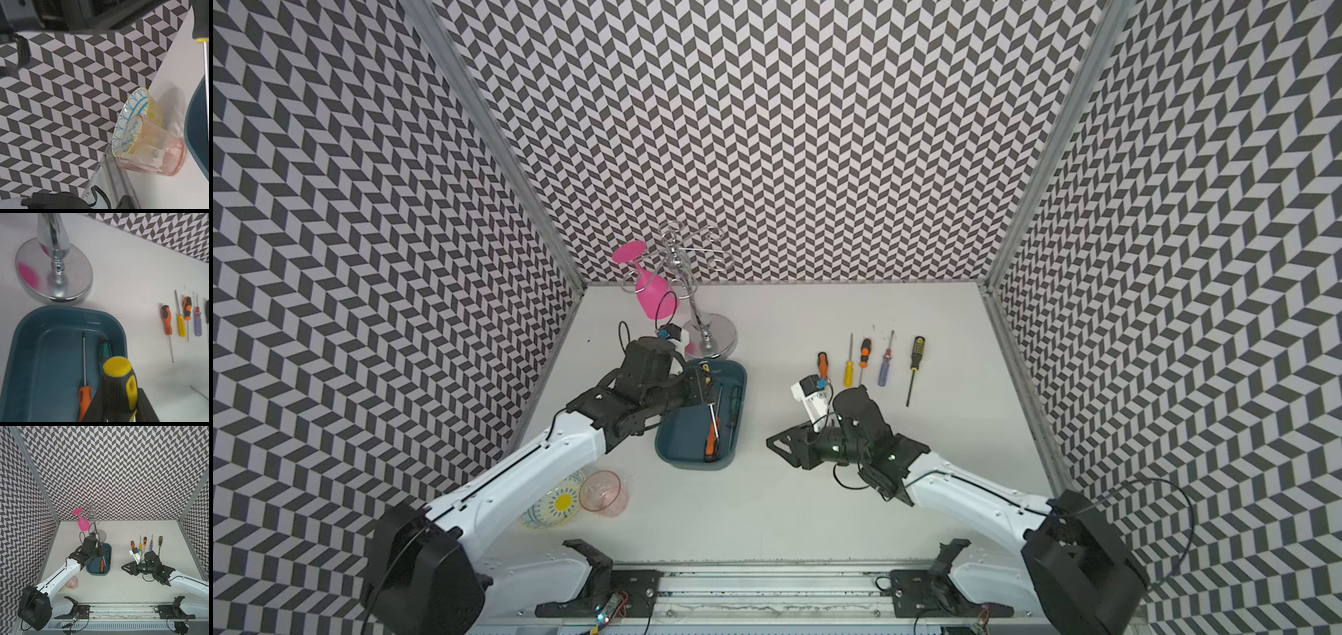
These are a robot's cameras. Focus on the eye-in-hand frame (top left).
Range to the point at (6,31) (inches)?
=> 7.7 in
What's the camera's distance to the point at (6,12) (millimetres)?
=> 154 mm
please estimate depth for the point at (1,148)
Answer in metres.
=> 0.650 m
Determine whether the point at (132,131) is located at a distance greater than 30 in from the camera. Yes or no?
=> no
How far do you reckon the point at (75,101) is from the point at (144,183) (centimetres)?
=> 24.7 cm
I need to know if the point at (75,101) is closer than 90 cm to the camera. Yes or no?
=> yes
